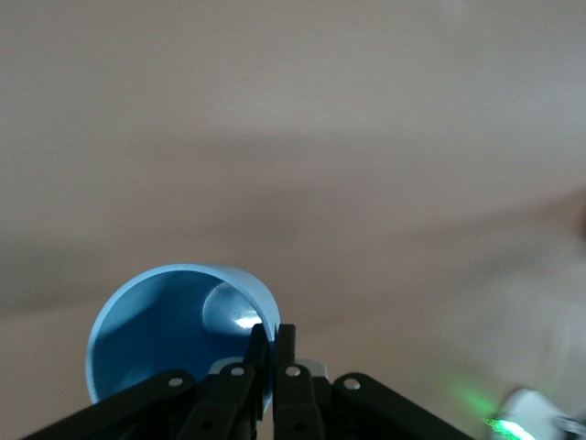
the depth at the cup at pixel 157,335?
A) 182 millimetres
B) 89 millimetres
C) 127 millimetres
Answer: A
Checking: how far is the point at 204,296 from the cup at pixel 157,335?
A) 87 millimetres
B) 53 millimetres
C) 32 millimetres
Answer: B
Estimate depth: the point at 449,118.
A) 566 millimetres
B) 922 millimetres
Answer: A
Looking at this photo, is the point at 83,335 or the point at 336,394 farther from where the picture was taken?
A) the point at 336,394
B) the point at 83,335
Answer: B
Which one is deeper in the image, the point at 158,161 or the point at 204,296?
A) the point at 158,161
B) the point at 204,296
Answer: A
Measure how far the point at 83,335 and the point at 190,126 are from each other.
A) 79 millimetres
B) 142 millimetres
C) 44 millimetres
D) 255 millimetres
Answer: D
